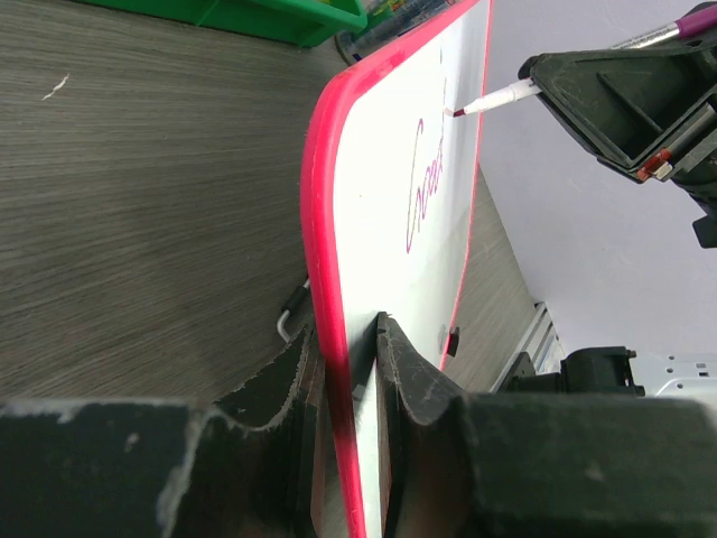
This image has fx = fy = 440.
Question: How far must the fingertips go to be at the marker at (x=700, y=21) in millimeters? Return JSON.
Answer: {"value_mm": 265}

